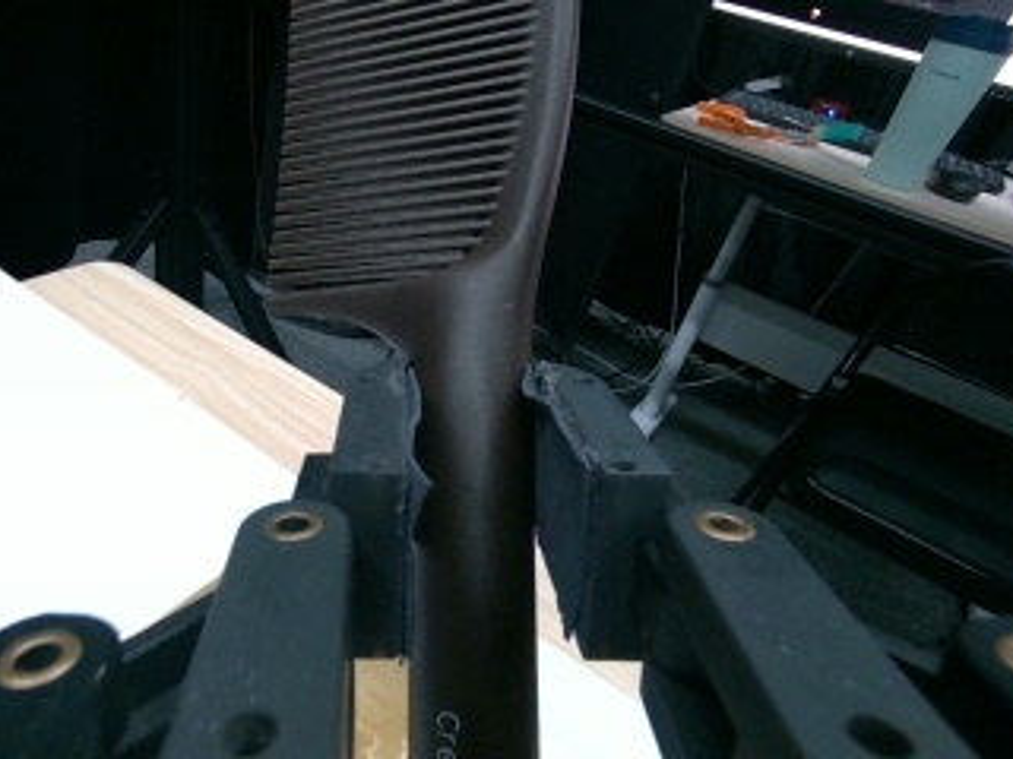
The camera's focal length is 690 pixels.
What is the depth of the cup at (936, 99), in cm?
82.6
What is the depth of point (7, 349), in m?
0.412
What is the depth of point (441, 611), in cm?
9.3
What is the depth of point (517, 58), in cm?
9.9
